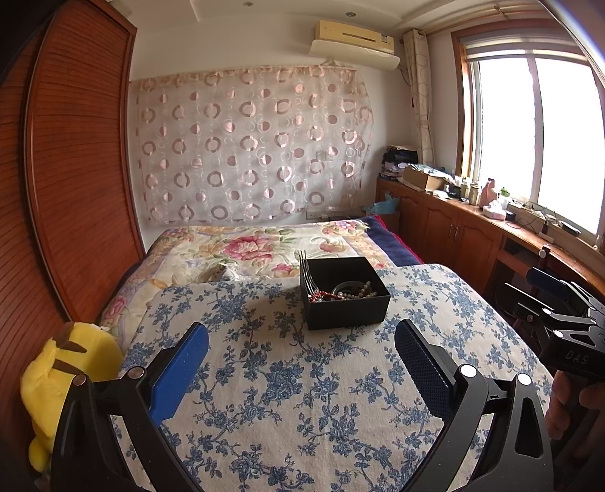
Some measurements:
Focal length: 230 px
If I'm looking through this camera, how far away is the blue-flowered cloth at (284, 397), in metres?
0.24 meters
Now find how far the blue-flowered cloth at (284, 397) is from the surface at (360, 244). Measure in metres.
1.15 meters
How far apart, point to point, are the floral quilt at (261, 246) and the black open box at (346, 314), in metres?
0.99 meters
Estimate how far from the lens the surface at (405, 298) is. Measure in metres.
0.41 meters
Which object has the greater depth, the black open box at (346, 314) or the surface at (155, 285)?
the surface at (155, 285)
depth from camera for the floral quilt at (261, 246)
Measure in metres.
1.27 meters
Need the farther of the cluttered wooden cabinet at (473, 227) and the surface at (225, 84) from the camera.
the surface at (225, 84)
